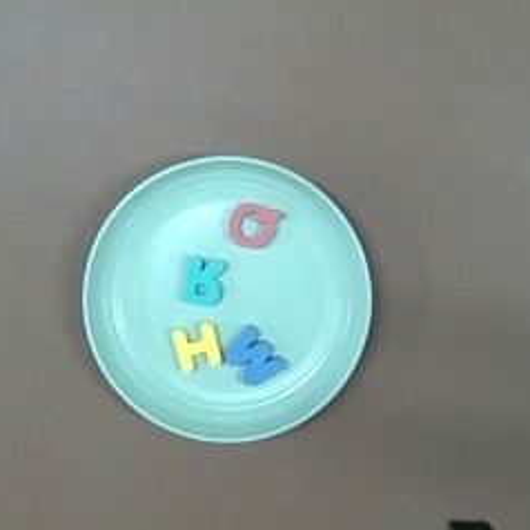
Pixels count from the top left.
Please work out how wide the pale mint green plate is.
A. 20 centimeters
B. 4 centimeters
C. 2 centimeters
D. 9 centimeters
=> A
Let me know the depth of the pale mint green plate.
A. 37 centimeters
B. 22 centimeters
C. 102 centimeters
D. 61 centimeters
=> D
